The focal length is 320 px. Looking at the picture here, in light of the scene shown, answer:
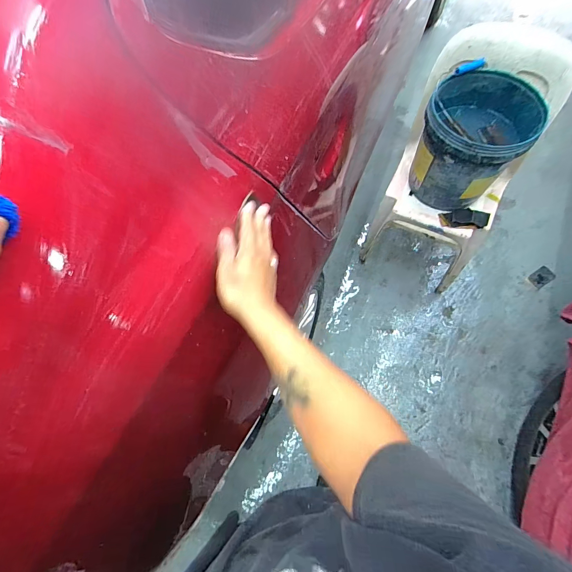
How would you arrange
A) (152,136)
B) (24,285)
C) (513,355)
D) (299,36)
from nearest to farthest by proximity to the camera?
1. (24,285)
2. (152,136)
3. (299,36)
4. (513,355)

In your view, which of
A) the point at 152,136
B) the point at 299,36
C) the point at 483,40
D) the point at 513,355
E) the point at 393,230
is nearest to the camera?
the point at 152,136

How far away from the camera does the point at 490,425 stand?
1224 mm

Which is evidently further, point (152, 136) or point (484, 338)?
point (484, 338)

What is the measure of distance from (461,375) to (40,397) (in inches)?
55.46

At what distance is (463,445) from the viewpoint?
4.021ft

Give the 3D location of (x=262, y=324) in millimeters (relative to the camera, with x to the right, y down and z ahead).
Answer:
(-29, 48, 404)

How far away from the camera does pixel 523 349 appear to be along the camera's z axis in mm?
1360

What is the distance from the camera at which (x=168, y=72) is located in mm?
386

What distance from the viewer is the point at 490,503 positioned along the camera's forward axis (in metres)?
1.190

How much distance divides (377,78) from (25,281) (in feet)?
3.875

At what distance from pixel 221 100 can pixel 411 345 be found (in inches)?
48.68

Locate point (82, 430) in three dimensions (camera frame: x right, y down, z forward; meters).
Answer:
(-0.225, 0.160, 0.357)

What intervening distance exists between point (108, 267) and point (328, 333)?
3.853 ft

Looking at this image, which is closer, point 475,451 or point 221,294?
point 221,294

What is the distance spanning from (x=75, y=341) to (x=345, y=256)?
140.2 cm

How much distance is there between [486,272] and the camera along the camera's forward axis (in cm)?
153.0

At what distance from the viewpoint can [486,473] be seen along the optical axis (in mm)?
1196

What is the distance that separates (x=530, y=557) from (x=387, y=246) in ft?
5.015

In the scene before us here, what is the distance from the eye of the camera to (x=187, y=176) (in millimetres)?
418

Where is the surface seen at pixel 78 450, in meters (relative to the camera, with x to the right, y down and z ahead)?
(-0.229, 0.182, 0.356)

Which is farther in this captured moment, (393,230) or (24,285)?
(393,230)

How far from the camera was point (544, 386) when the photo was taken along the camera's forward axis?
4.081ft
